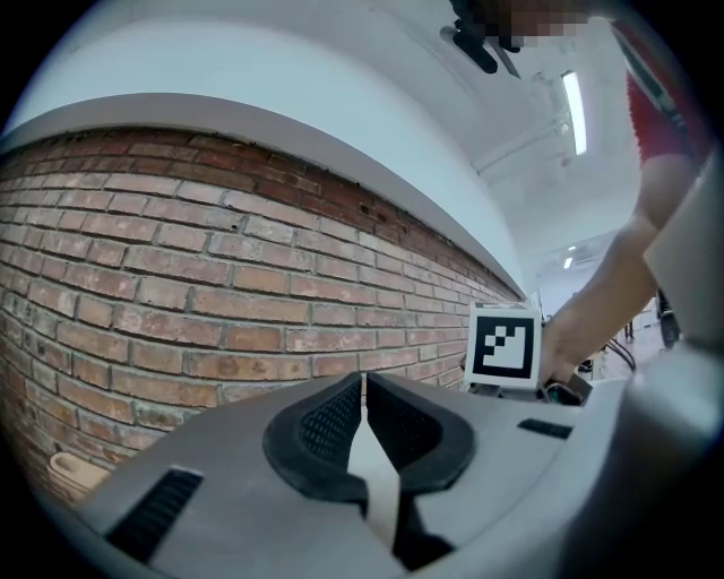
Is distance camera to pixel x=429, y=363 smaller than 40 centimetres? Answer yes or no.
No.
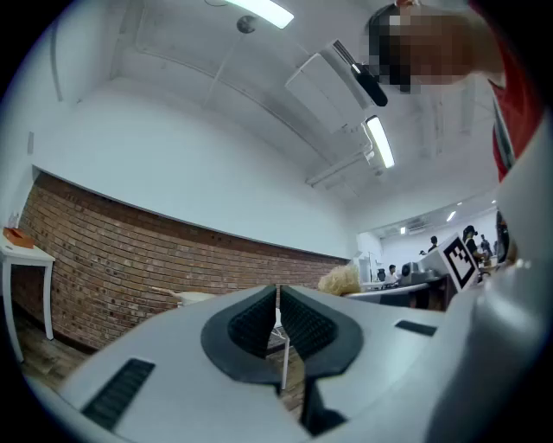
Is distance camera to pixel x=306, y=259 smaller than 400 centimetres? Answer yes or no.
Yes.
